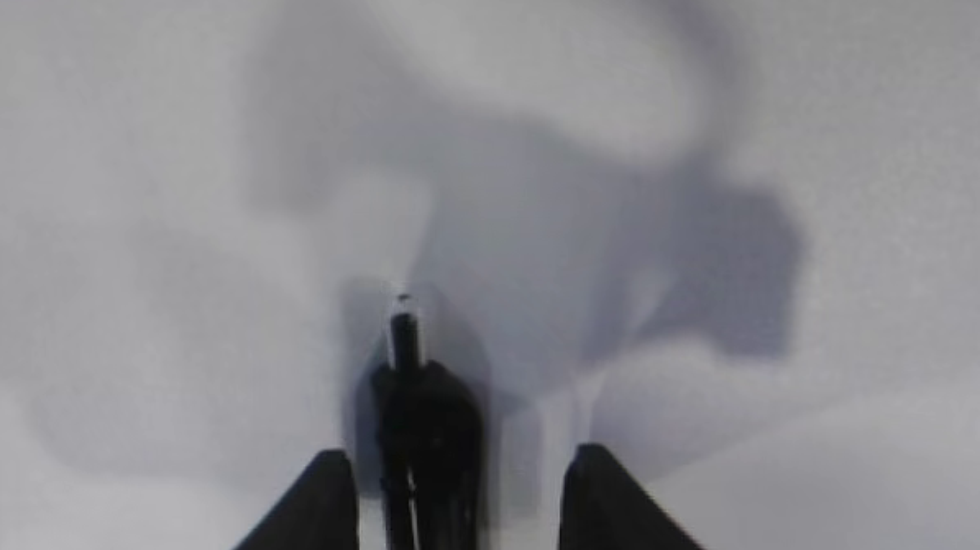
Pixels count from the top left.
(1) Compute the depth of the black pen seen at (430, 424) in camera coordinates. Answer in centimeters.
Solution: Estimated at 11.5 cm.
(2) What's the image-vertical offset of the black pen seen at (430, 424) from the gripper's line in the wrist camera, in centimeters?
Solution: Go 1.0 cm up.
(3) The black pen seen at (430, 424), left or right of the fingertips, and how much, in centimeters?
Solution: About 0.3 cm to the left, I think.
